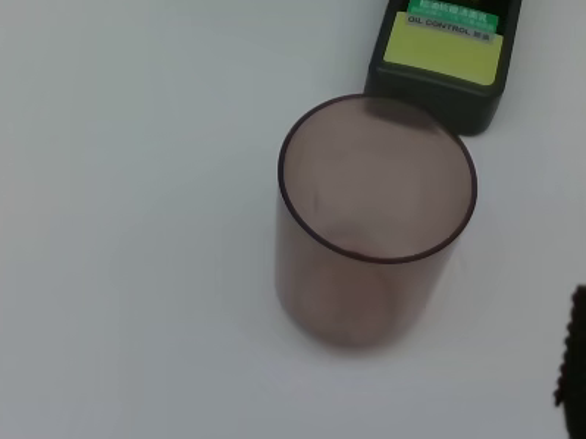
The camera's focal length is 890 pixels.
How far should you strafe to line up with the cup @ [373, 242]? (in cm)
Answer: 5.4 cm right, approximately.
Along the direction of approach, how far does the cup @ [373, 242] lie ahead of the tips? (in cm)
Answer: It's 23.4 cm.
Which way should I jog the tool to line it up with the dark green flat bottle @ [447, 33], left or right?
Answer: Confirmed: right.
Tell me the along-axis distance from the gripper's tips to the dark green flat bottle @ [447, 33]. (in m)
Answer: About 0.309 m.
